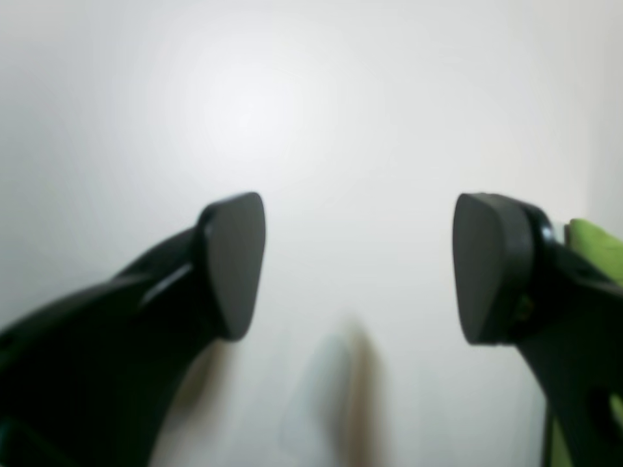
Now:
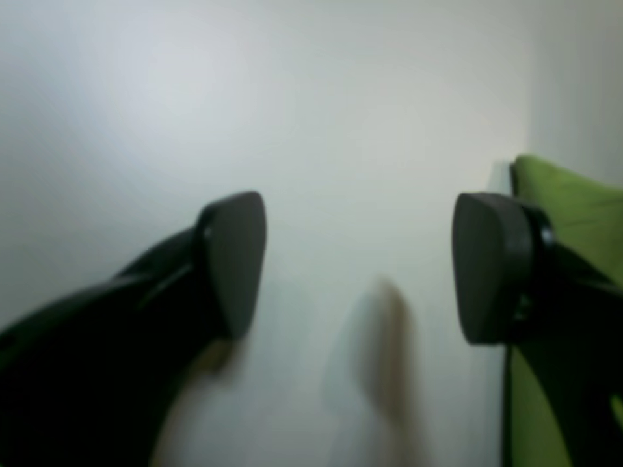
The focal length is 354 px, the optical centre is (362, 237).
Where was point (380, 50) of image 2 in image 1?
[470, 136]
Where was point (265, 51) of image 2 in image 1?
[390, 137]
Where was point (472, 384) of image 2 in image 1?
[535, 413]
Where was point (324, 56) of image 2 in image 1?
[430, 141]
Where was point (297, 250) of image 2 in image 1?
[406, 284]
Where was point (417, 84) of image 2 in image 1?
[497, 162]
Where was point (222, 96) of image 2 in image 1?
[361, 169]
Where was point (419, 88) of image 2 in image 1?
[498, 166]
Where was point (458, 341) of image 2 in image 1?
[524, 374]
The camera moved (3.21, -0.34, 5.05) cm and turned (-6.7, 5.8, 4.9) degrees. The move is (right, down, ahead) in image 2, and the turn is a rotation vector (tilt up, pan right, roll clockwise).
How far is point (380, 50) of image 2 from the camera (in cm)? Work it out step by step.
Match in image 1: (470, 136)
Lens distortion: small
Without the rotation = (470, 136) rotated by (6.7, -5.8, -4.9) degrees = (425, 85)
Disparity in x = 425 - 380 = 45 px
Pixels from centre = 425 - 362 = 63 px
Depth = (focal length × move right - pixels from centre × move ahead) / disparity = (354 × 3.21 - 63 × 5.05) / 45 = (1136.34 - 318.15) / 45 = 818.19 / 45 = 18.2 cm
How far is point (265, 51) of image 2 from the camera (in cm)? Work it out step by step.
Match in image 1: (390, 137)
Lens distortion: small
Without the rotation = (390, 137) rotated by (6.7, -5.8, -4.9) degrees = (344, 90)
Disparity in x = 344 - 265 = 79 px
Pixels from centre = 344 - 362 = -18 px
Depth = (focal length × move right - pixels from centre × move ahead) / disparity = (354 × 3.21 - (-18) × 5.05) / 79 = (1136.34 - (-90.9)) / 79 = 1227.24 / 79 = 15.5 cm
